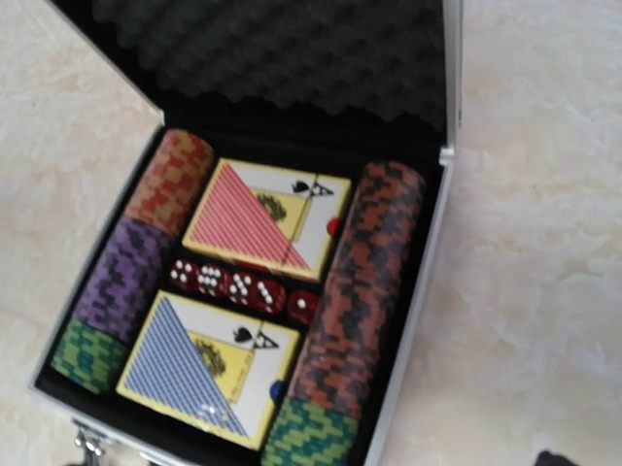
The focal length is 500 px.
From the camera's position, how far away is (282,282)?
28.5 centimetres

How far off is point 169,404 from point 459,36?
8.92 inches

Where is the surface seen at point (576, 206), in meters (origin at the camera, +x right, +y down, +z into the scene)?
(0.168, -0.017, 0.285)

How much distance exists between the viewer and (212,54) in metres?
0.272

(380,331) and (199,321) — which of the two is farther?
(199,321)

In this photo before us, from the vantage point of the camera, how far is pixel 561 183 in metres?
0.294

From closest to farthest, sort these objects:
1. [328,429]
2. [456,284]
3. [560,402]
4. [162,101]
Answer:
1. [328,429]
2. [560,402]
3. [456,284]
4. [162,101]

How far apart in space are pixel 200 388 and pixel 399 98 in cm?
18.9

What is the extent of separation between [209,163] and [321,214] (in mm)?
87

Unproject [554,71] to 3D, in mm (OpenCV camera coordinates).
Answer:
(184, -120, 335)

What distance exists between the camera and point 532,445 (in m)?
0.231

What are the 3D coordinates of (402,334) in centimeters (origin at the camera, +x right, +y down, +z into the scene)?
(4.8, 5.0, 24.2)

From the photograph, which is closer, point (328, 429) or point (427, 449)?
point (328, 429)

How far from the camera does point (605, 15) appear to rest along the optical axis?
1.156 feet

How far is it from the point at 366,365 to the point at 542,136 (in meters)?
0.200

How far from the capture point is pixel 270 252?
0.931ft

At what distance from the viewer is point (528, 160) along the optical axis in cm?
30.6

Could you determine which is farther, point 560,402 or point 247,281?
point 247,281

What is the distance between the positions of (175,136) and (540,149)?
24.1 centimetres

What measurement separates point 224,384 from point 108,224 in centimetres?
13.3

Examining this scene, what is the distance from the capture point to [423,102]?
10.12 inches

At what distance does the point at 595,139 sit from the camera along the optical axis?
0.994 ft

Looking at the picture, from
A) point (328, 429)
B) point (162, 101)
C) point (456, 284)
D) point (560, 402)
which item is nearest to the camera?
point (328, 429)
